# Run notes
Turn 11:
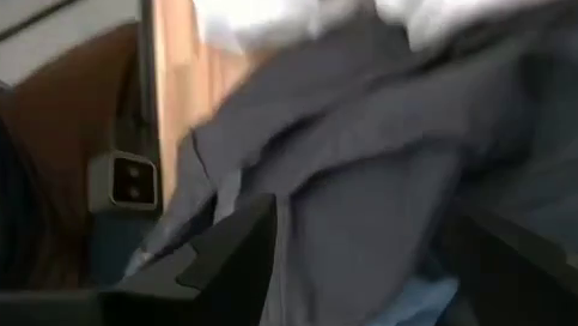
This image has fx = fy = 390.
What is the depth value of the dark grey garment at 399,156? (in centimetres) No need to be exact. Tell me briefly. Looks like 17cm.
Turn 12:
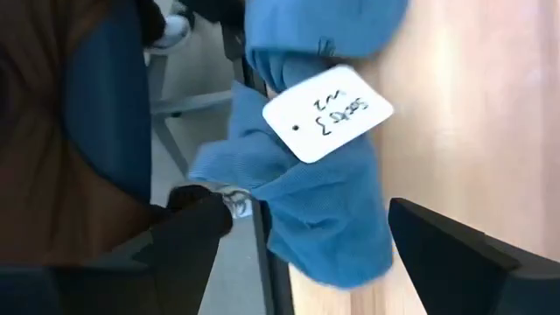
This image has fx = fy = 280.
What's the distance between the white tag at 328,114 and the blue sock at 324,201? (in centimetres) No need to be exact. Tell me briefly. Approximately 4cm.
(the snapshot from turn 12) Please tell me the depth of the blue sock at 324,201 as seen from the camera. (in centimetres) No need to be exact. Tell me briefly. The blue sock at 324,201 sits about 12cm away.
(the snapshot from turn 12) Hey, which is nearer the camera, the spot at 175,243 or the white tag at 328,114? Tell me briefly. The spot at 175,243, I think.
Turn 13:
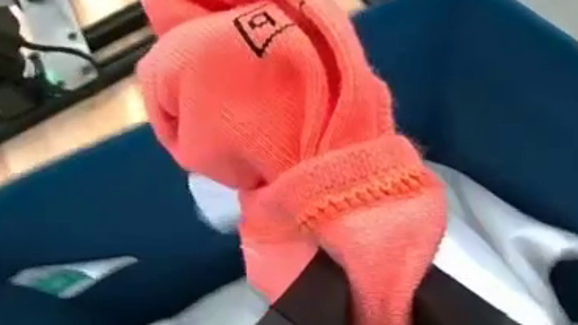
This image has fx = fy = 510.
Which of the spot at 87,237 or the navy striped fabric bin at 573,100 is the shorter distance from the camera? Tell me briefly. The closer one is the navy striped fabric bin at 573,100.
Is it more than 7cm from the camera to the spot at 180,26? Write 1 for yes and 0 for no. 1
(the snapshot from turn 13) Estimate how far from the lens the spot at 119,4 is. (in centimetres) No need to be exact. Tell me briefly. The depth is 61cm.
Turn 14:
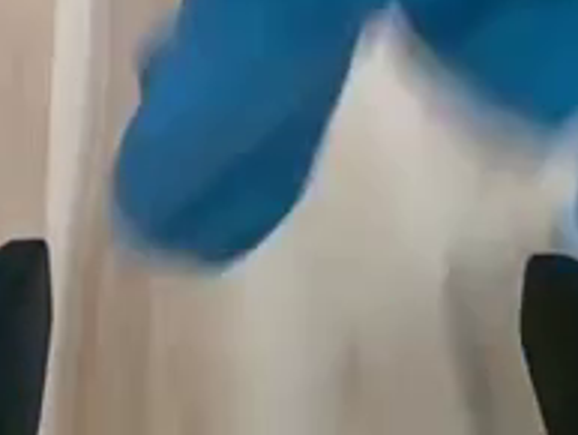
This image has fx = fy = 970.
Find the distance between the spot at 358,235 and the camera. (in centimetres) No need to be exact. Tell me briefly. Close to 45cm.
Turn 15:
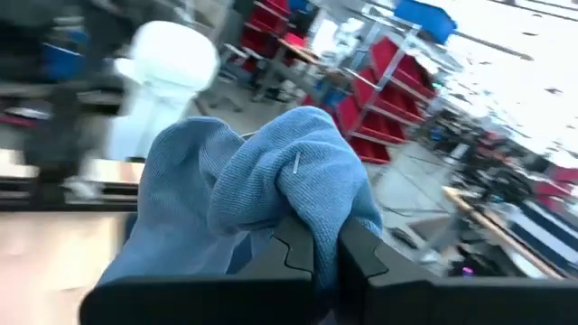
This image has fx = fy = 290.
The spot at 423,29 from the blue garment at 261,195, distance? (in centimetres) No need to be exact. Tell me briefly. Best guess: 322cm.
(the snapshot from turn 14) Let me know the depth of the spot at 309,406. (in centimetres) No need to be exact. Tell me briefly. Roughly 40cm from the viewpoint.
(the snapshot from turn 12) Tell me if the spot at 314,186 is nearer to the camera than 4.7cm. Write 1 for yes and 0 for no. 0
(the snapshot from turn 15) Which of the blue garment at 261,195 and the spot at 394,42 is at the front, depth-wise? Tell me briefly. Closer: the blue garment at 261,195
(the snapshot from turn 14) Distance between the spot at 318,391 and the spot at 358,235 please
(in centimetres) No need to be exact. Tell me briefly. 8cm or so.
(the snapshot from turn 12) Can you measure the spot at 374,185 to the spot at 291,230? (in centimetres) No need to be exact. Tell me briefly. About 4cm.
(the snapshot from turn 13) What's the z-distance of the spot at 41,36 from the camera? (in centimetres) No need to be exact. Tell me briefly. Somewhere near 57cm.
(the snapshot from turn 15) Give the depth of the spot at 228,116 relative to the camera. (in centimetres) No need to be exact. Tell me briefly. Approximately 341cm.
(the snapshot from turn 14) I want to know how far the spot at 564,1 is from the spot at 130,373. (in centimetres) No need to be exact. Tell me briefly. Just about 26cm.
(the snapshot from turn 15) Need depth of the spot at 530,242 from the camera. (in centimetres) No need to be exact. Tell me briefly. 190cm from the camera.
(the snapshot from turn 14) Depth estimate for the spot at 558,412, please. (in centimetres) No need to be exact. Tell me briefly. About 10cm.
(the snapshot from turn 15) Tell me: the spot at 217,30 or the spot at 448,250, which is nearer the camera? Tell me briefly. The spot at 448,250 is closest.
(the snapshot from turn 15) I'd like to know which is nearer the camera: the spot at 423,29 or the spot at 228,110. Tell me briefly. It looks like the spot at 423,29 is nearer.
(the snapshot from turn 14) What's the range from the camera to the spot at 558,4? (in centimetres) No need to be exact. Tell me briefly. Approximately 18cm.
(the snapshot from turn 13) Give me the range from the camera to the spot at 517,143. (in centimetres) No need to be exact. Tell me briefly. Its depth is about 24cm.
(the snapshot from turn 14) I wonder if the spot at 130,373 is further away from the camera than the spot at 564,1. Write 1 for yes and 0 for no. 1
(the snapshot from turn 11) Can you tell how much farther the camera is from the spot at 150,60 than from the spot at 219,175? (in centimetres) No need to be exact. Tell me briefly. By about 17cm.
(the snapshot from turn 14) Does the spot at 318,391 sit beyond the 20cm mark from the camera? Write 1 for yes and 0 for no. 1
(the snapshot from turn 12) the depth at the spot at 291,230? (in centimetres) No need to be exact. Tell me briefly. The camera is 13cm from the spot at 291,230.
